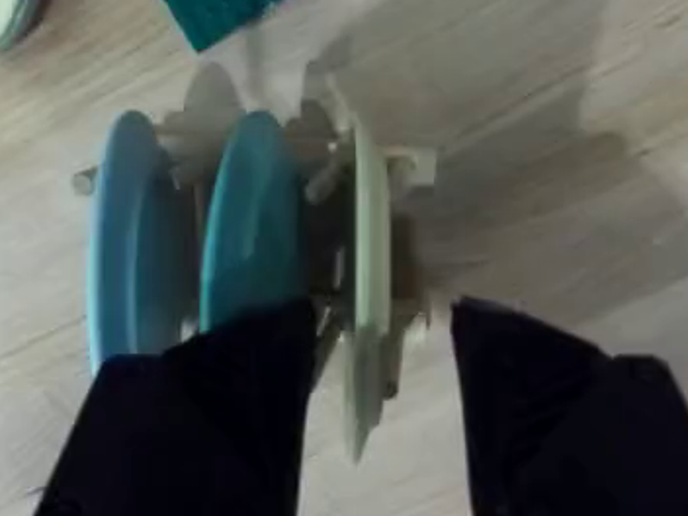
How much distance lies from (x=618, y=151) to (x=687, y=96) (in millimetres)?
32

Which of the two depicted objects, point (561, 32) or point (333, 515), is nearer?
point (561, 32)

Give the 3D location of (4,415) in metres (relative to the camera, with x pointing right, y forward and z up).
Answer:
(-0.162, 0.351, -0.076)

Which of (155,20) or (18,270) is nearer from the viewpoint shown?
(155,20)

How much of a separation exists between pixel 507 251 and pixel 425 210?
0.126 feet

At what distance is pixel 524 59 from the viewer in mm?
274

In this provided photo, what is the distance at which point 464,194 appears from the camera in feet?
0.956

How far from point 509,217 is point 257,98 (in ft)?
0.373

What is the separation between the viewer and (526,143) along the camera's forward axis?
28.3cm

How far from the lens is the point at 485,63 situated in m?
0.276

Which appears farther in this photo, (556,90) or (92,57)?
(92,57)

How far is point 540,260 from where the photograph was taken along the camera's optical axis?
29.5 cm

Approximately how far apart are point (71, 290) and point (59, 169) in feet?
0.179

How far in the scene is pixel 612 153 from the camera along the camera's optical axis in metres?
0.279

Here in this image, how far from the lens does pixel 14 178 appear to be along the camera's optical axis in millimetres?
316

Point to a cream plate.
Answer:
[368,296]

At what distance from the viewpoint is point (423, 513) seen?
0.336 metres

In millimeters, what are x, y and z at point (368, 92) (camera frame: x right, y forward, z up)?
(10, 285, 66)
